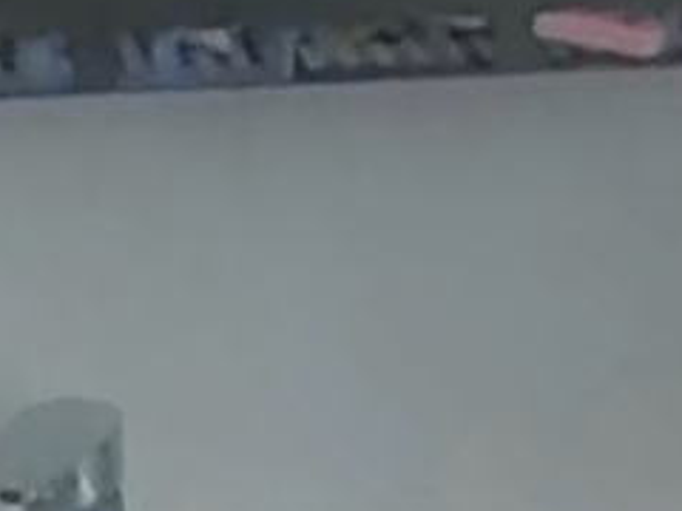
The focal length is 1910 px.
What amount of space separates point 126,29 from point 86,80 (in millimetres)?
70

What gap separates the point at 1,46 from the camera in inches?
29.69

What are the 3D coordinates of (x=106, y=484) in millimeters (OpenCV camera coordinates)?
(-95, 93, 764)

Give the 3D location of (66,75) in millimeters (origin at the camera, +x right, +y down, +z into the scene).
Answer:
(-102, -67, 705)

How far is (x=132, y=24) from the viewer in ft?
2.509

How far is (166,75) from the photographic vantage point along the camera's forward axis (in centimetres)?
73.4

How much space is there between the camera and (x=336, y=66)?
2.437ft

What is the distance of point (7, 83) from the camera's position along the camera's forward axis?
71.3 cm

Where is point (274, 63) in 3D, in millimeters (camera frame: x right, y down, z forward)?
(-26, -73, 732)

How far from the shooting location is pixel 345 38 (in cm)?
75.3

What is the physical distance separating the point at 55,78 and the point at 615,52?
0.213 m

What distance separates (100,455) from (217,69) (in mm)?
163

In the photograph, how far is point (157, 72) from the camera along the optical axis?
2.399ft

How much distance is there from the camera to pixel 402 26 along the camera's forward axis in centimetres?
75.0

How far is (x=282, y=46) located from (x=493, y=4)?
8.4 centimetres

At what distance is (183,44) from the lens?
73.3 cm

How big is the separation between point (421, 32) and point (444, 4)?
17 mm
